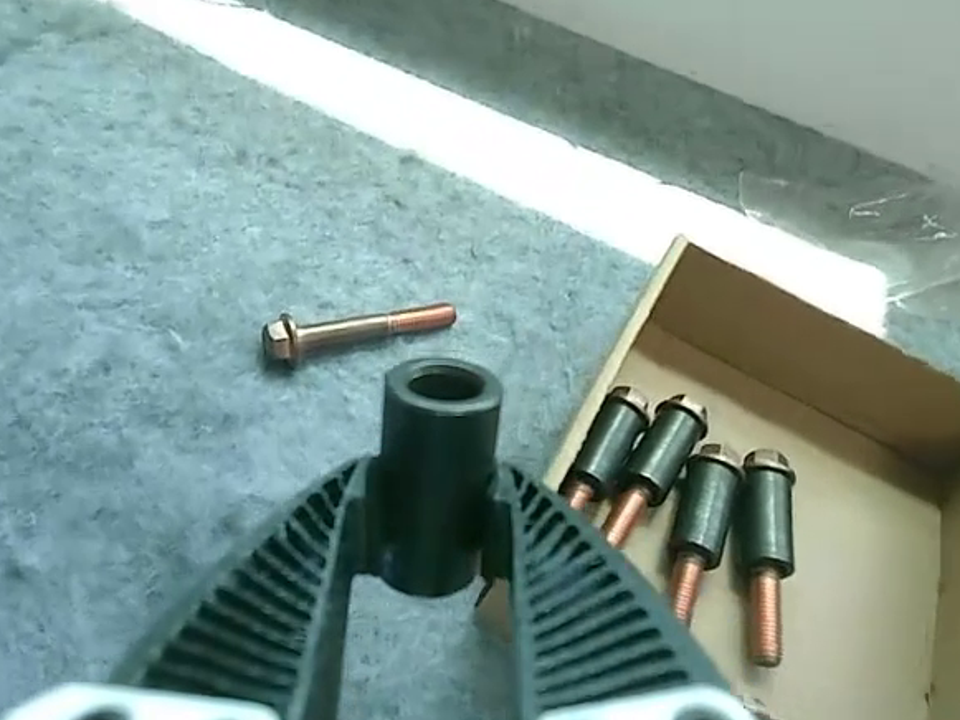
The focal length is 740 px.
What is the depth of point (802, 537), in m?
0.28
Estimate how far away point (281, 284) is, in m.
0.30
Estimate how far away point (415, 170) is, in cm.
35.5
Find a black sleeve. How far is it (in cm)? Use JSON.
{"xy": [438, 468], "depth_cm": 11.7}
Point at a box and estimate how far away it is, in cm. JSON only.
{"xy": [866, 388], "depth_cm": 29.6}
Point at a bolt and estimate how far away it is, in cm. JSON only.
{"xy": [357, 331], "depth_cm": 28.1}
